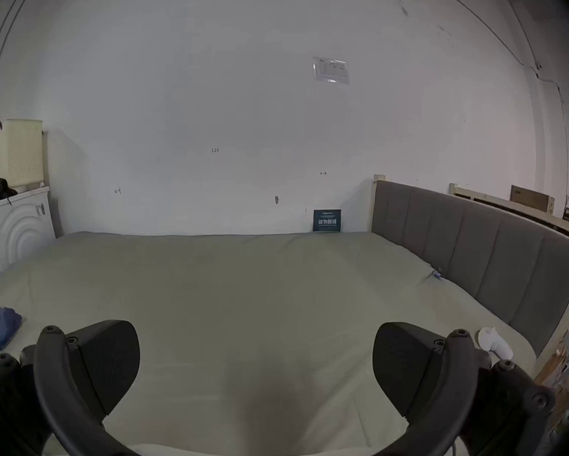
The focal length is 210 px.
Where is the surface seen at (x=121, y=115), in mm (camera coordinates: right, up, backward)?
(-933, 655, -849)

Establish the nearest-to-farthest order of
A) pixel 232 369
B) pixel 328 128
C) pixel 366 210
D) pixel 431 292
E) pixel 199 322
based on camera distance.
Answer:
pixel 232 369 < pixel 199 322 < pixel 431 292 < pixel 328 128 < pixel 366 210

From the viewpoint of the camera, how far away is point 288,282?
0.68 m

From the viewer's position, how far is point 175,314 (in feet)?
1.57

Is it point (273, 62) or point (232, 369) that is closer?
point (232, 369)

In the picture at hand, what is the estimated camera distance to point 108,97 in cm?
78.7

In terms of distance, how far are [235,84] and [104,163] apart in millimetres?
921

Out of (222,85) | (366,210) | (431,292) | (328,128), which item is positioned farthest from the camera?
(366,210)

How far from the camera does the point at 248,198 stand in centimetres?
114.2

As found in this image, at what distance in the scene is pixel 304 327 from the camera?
478mm

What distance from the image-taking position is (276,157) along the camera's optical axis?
110.5 centimetres

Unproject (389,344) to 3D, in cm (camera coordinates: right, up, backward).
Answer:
(4.9, -5.2, -7.9)

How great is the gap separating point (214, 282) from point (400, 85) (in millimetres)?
1601

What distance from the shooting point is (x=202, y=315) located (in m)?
0.49

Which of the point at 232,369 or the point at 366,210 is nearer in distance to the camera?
the point at 232,369

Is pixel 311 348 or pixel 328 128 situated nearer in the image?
pixel 311 348

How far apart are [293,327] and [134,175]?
1.16 m

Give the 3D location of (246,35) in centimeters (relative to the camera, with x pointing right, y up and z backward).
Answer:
(-18.1, 109.3, -84.8)

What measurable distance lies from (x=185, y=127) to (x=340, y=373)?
1217 millimetres

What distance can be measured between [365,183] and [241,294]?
3.334 ft

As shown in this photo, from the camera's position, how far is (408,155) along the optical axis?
123.8cm

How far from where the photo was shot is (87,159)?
2.857 feet

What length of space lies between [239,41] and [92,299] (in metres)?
1.40
